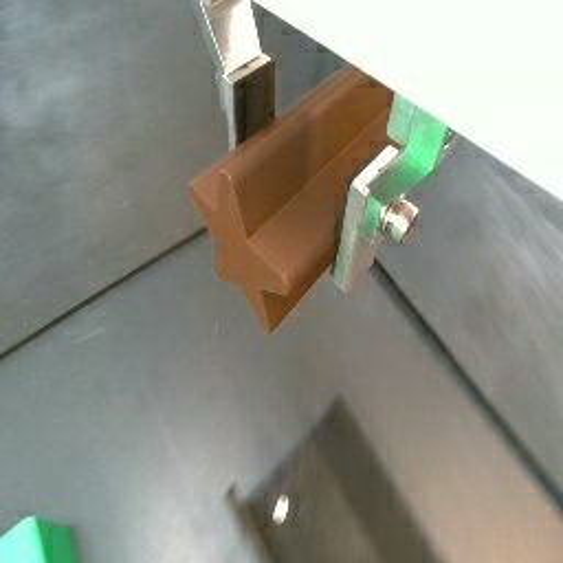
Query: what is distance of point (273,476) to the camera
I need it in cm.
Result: 28.3 cm
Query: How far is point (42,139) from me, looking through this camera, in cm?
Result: 31.2 cm
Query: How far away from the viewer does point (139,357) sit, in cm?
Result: 33.0 cm
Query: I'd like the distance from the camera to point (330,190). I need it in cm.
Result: 12.7 cm
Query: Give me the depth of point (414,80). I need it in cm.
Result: 7.2 cm
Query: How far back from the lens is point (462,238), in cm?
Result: 32.6 cm
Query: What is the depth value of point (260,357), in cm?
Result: 33.3 cm
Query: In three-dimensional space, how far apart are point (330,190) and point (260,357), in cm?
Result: 22.3 cm
